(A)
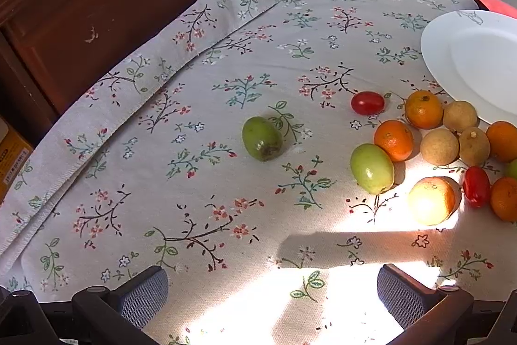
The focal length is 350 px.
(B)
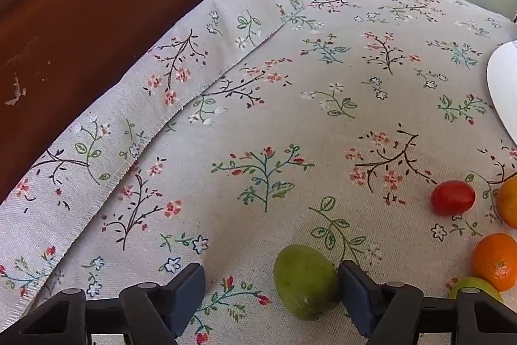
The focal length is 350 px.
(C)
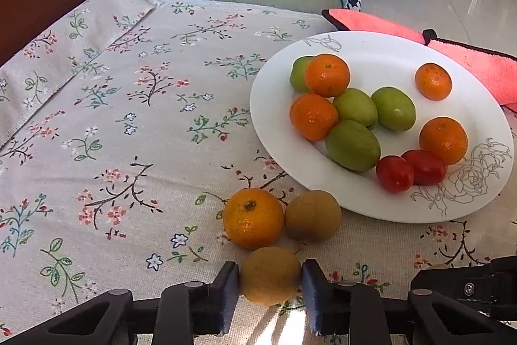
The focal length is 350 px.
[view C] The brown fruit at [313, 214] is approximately 3.0 cm in width.
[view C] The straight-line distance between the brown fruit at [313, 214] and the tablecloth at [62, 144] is 19.1 cm.
